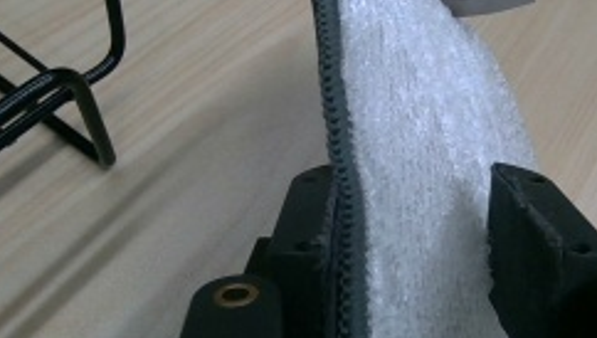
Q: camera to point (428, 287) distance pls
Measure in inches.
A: about 3.9in
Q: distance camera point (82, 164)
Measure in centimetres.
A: about 16.2cm
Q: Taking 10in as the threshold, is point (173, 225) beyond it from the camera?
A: no
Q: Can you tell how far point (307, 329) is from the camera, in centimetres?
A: about 7.4cm
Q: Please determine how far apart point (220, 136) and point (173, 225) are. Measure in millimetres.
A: about 32mm
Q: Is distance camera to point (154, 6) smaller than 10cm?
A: no
